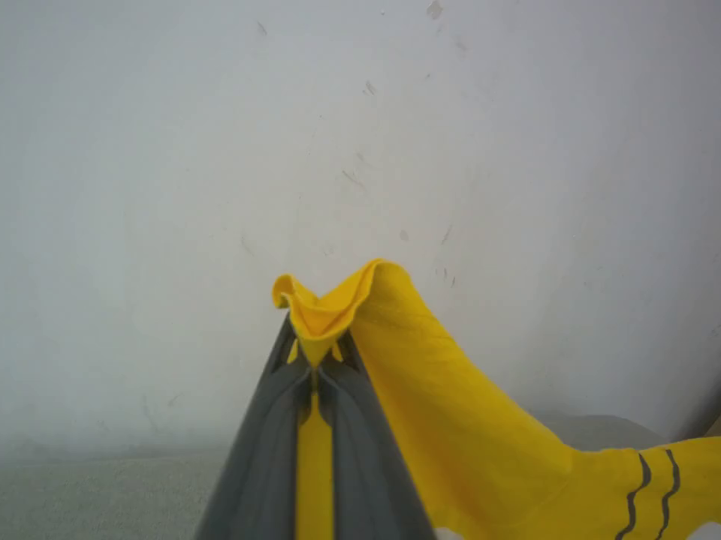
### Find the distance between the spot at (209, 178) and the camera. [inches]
about 15.0 in

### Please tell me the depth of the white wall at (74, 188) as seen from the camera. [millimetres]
about 345 mm

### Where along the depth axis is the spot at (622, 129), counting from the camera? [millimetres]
about 533 mm

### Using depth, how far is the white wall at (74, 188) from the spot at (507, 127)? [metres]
about 0.498 m

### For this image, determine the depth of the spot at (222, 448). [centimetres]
about 51.3 cm

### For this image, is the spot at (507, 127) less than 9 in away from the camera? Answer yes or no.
no

